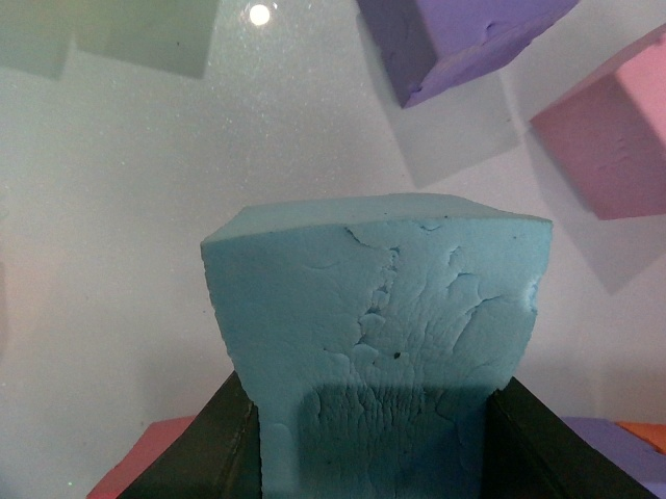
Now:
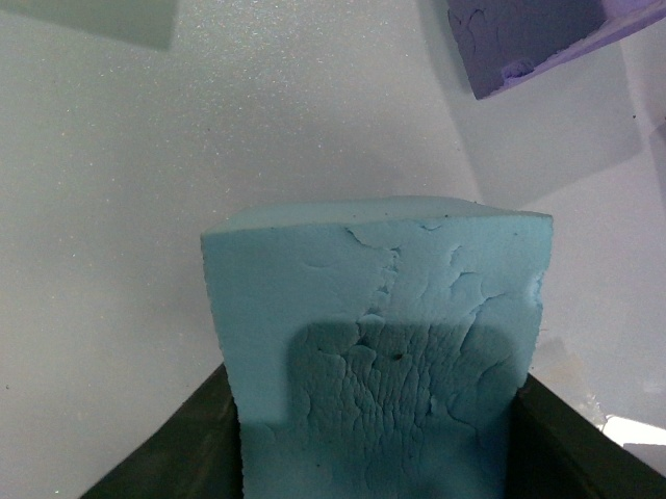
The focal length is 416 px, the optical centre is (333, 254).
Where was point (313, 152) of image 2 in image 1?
[295, 145]
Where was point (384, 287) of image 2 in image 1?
moved
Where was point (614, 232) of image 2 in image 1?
[504, 199]
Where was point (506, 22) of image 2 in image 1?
[407, 61]
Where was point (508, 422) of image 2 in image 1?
on the gripper
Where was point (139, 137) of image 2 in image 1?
[181, 135]
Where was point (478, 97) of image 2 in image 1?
[403, 108]
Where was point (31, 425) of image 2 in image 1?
[103, 329]
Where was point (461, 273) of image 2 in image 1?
moved
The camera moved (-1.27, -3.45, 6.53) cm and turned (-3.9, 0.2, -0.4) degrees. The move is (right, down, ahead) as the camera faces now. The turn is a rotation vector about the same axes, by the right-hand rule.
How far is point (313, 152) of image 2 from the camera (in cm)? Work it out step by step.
In image 1: (295, 145)
Lens distortion: small
With the camera's turn undone = (295, 145) rotated by (3.9, -0.2, 0.4) degrees = (294, 114)
Parallax in y = 114 - 152 = -38 px
Pixels from centre = 114 - 254 = -140 px
Depth = (focal length * move down - pixels from centre * move ahead) / parallax = (416 * (-3.45) - (-140) * 6.53) / (-38) = (-1435.2 - (-914.2)) / (-38) = -521 / (-38) = 13.7 cm
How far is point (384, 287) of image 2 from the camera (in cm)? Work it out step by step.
In image 1: it moved, so can't triangulate
Depth by eye: about 7.2 cm
